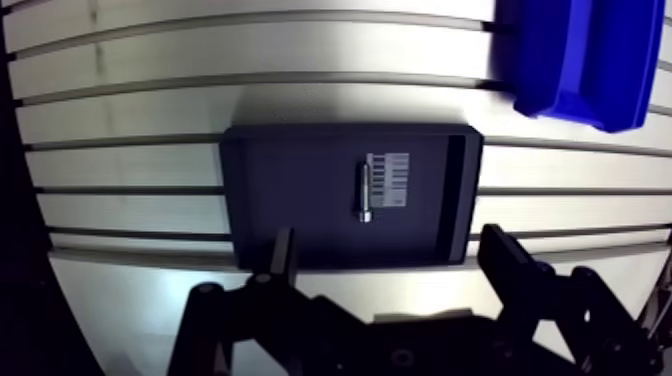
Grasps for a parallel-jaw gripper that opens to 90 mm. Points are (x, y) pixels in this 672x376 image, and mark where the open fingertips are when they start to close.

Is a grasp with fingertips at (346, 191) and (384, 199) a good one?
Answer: Yes

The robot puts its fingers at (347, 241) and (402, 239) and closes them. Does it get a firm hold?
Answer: No

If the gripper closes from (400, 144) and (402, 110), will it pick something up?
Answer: Yes

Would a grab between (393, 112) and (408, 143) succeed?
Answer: No

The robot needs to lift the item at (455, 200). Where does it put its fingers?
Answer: [[351, 253], [351, 276]]

